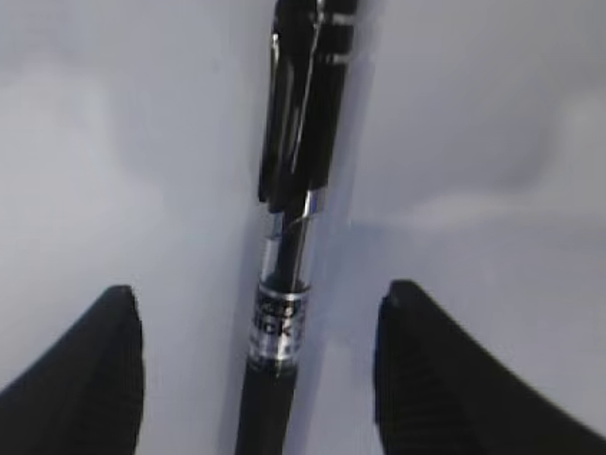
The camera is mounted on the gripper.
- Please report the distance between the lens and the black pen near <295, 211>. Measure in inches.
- About 5.7 in.
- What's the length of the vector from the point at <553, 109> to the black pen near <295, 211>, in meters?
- About 0.057 m.
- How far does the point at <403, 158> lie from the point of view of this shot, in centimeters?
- About 15.0 cm.
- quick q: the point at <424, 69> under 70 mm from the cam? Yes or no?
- No.
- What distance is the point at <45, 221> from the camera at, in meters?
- About 0.154 m.
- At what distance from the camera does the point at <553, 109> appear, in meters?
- About 0.147 m.
